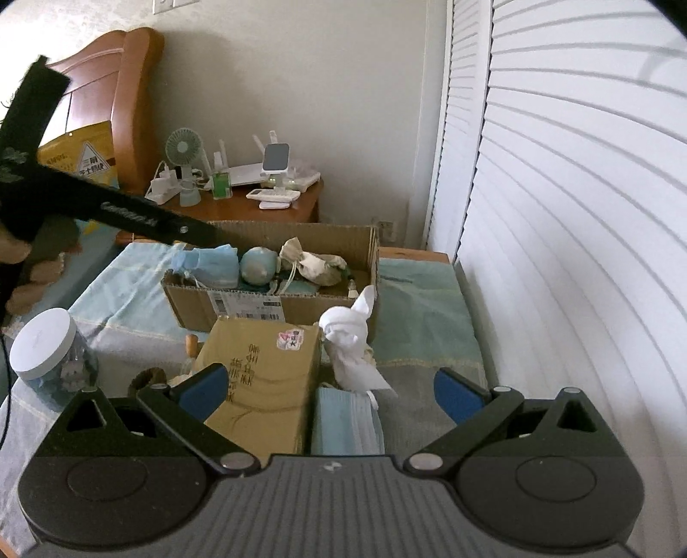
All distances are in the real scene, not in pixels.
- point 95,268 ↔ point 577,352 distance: 89.4 cm.
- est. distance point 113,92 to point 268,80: 50.0 cm.
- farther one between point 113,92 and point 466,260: Point 113,92.
